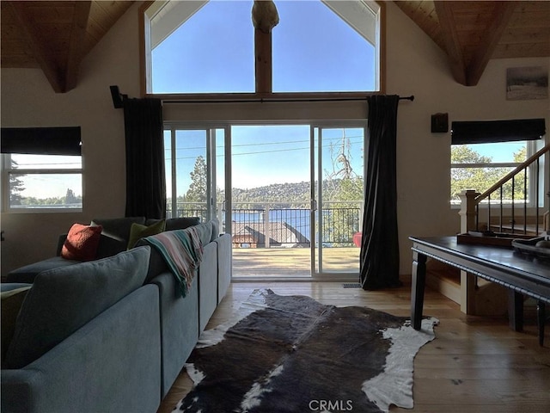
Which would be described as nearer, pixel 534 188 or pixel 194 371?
pixel 194 371

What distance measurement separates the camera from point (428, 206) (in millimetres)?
3824

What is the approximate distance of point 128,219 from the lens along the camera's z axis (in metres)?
3.42

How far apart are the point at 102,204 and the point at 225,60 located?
247 cm

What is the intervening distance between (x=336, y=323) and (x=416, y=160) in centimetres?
242

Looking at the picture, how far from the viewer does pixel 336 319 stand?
2.59 metres

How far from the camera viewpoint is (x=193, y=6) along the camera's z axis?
12.9ft

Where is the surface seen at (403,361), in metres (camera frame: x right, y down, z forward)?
(0.84, 1.01, 1.93)

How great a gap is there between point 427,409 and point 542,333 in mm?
1301

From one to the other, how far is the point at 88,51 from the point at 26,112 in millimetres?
1140

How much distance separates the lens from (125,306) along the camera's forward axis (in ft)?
3.69

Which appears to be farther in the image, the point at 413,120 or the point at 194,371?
the point at 413,120

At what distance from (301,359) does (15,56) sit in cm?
481

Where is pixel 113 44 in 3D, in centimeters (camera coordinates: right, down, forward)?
(-207, -207, 379)

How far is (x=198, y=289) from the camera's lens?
85.0 inches

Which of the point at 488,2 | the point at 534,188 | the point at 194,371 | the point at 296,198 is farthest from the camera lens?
the point at 296,198

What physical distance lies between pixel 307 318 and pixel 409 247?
191cm

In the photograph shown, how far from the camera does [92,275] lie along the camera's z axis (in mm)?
1004

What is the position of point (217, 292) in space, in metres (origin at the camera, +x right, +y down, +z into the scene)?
(-0.55, 0.83, 2.84)

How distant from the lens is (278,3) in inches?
153

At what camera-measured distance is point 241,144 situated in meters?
5.94

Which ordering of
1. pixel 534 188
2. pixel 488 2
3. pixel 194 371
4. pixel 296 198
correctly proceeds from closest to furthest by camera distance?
pixel 194 371 < pixel 488 2 < pixel 534 188 < pixel 296 198

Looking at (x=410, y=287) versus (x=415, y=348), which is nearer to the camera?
(x=415, y=348)
